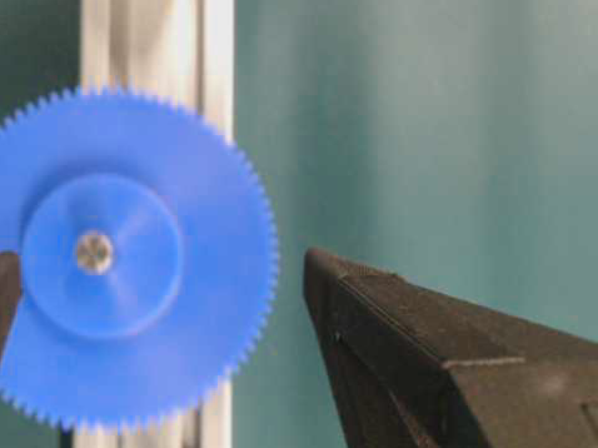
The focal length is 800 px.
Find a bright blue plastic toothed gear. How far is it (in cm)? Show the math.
Location: (135, 217)
Endpoints: (37, 103), (189, 406)
Size in pixels = sqrt((189 - 37)^2 + (406 - 103)^2) = 339 px
Real size ≈ 12.3 cm
Distance = focal length * real size / size in pixels = 800 * 12.3 / 339 = 29.0 cm
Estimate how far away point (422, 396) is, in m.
0.103
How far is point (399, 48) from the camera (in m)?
0.343
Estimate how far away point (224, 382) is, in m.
0.306
